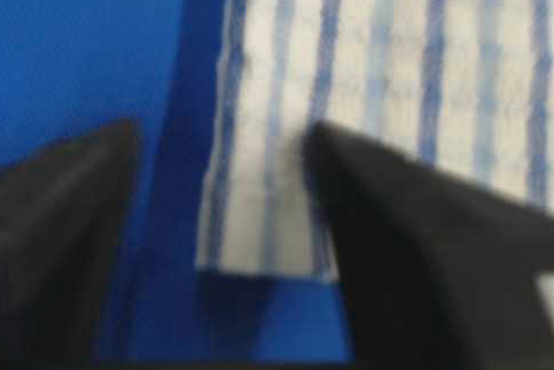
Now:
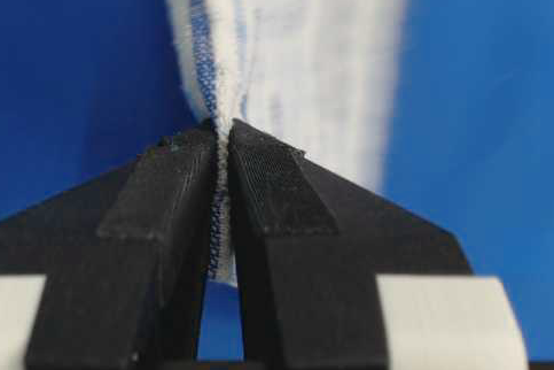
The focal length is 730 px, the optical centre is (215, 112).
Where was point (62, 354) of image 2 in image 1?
on the gripper
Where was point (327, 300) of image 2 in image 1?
on the gripper
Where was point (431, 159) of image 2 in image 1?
out of view
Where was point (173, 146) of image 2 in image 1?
on the gripper
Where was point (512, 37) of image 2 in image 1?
out of view
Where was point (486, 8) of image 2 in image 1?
out of view
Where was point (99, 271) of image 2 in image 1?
on the gripper
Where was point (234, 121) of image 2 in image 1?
moved
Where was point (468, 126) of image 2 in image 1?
out of view
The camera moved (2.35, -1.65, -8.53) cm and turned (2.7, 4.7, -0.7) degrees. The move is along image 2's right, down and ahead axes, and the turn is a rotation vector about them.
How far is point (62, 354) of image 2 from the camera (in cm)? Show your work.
Same point in image 1: it moves with the camera, so can't triangulate
Depth by eye ≈ 7.2 cm
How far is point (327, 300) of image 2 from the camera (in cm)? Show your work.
Same point in image 1: it moves with the camera, so can't triangulate
Depth by eye ≈ 8.7 cm
